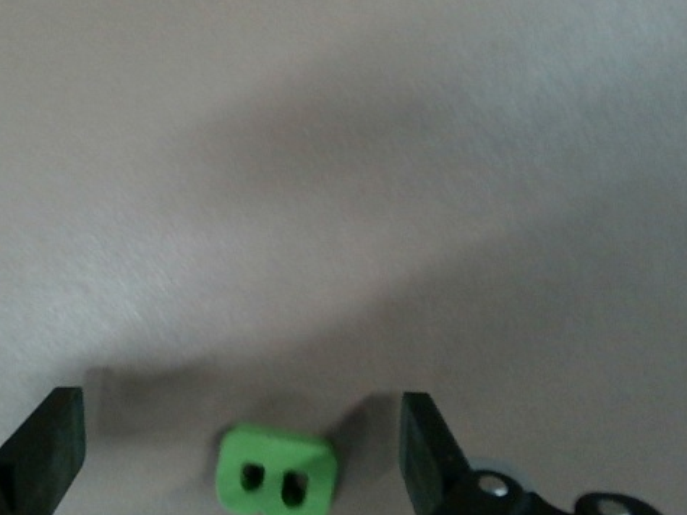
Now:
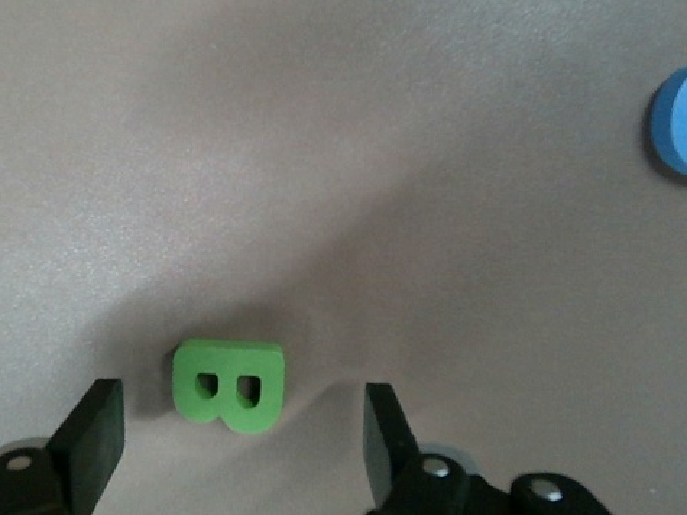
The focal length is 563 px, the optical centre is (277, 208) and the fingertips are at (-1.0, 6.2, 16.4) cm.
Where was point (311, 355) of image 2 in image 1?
[363, 454]
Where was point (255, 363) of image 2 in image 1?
[303, 457]
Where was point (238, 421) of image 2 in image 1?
out of view
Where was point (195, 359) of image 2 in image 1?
[242, 447]
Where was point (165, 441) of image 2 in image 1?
out of view
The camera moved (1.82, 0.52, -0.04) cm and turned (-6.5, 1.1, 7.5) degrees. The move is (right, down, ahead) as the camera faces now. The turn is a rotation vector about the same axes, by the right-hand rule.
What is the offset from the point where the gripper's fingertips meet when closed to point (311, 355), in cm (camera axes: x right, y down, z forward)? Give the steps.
Match in image 1: (363, 454)
Lens distortion: small
With the camera's turn undone = (363, 454) rotated by (6.5, -1.1, -7.5) degrees = (375, 369)
Parallax in x = 375 - 311 = 64 px
Pixels from centre = 375 - 277 = 98 px
Depth = (focal length × move right - pixels from centre × move ahead) / parallax = (563 × 1.82 - 98 × (-0.04)) / 64 = (1024.66 - (-3.92)) / 64 = 1028.58 / 64 = 16.1 cm
Right of the camera = (x - centre x) × depth / focal length = (311 - 277) × 16.1 / 563 = 1.0 cm
Down from the camera = (y - centre y) × depth / focal length = (355 - 208) × 16.1 / 563 = 4.2 cm
Offset = (right, down, depth) - fingertips = (1.0, 4.2, 16.1) - (-1.0, 6.2, 16.4) = (2.0, -2.0, -0.3) cm
Between the fingers? no
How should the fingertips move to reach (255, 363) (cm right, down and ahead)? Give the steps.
Match in image 1: (303, 457)
Lens distortion: small
With the camera's turn undone = (303, 457) rotated by (6.5, -1.1, -7.5) degrees = (318, 379)
Parallax in x = 318 - 255 = 63 px
Pixels from centre = 318 - 277 = 41 px
Depth = (focal length × move right - pixels from centre × move ahead) / parallax = (563 × 1.82 - 41 × (-0.04)) / 63 = (1024.66 - (-1.64)) / 63 = 1026.3 / 63 = 16.3 cm
Right of the camera = (x - centre x) × depth / focal length = (255 - 277) × 16.3 / 563 = -0.6 cm
Down from the camera = (y - centre y) × depth / focal length = (363 - 208) × 16.3 / 563 = 4.5 cm
Offset = (right, down, depth) - fingertips = (-0.6, 4.5, 16.3) - (-1.0, 6.2, 16.4) = (0.4, -1.7, -0.1) cm
Between the fingers? maybe
